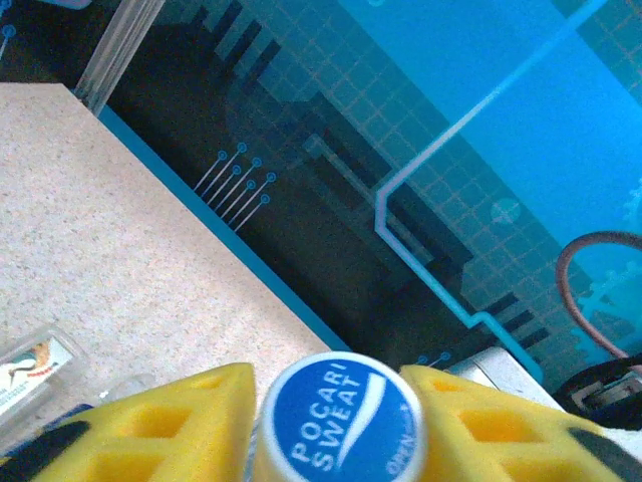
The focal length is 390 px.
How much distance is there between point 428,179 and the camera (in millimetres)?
630

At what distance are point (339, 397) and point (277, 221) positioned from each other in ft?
2.167

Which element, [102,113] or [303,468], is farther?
[102,113]

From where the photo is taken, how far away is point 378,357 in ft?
2.531

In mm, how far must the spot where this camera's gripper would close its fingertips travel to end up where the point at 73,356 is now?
342

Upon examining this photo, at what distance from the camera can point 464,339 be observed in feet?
2.344

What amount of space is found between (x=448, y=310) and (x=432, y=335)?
0.061m

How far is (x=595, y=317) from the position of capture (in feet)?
2.117

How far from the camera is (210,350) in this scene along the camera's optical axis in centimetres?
52.6

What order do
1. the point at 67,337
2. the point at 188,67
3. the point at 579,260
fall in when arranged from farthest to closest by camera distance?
the point at 188,67, the point at 579,260, the point at 67,337

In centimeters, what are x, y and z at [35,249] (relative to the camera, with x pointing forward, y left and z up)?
(44.3, 32.8, -1.0)

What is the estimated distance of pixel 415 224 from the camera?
66.1cm

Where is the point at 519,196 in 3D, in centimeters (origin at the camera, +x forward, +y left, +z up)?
(60.3, -30.8, 6.8)

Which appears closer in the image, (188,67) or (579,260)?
(579,260)

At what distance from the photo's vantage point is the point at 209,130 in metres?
0.698

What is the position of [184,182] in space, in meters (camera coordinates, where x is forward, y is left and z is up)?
(0.746, 0.262, 0.111)

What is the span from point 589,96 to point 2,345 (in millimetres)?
752

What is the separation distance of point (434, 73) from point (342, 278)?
376 mm

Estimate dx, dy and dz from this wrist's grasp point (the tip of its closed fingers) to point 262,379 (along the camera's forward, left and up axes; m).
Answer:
(0.465, 0.085, -0.164)

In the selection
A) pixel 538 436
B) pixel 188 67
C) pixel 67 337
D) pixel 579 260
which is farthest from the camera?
pixel 188 67

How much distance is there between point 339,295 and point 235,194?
273mm

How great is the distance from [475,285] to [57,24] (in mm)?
771

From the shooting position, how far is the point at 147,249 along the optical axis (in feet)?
1.850

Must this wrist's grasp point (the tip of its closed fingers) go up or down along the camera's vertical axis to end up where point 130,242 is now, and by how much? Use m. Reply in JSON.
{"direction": "up", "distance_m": 0.031}

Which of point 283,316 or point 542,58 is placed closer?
point 542,58

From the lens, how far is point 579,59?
20.58 inches

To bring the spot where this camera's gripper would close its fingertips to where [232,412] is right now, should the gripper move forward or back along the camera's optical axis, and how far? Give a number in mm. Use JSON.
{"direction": "back", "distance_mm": 19}
